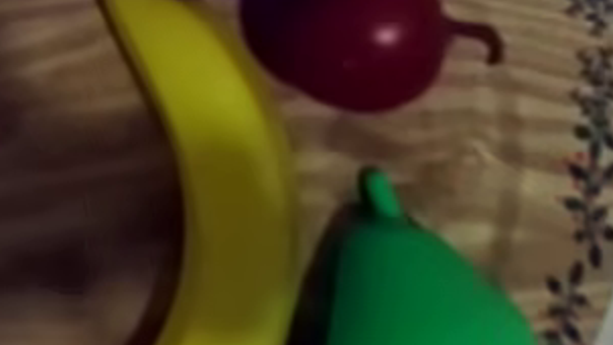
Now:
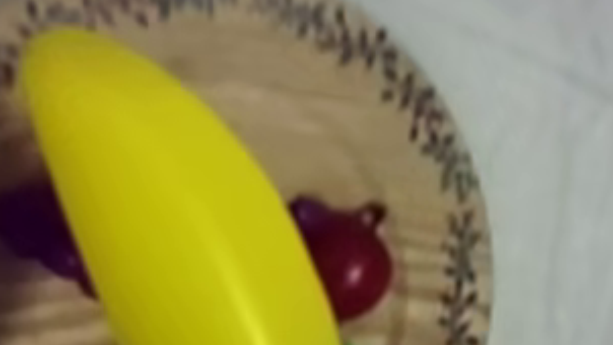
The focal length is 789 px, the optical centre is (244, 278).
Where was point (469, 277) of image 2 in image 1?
[608, 142]
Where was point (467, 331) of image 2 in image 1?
[605, 219]
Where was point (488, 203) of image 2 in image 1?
out of view
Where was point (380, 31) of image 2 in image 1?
out of view
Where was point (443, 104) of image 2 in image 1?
out of view
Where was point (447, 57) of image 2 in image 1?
out of view
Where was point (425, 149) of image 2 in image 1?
out of view
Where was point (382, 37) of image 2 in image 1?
out of view
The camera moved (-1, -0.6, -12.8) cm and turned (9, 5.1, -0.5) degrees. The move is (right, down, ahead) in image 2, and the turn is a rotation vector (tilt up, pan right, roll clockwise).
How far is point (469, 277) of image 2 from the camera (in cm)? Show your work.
In image 1: (608, 142)
Lens distortion: too large to triangulate
Estimated depth ≈ 40.7 cm
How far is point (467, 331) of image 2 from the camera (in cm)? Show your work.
In image 1: (605, 219)
Lens distortion: too large to triangulate
Estimated depth ≈ 41.1 cm
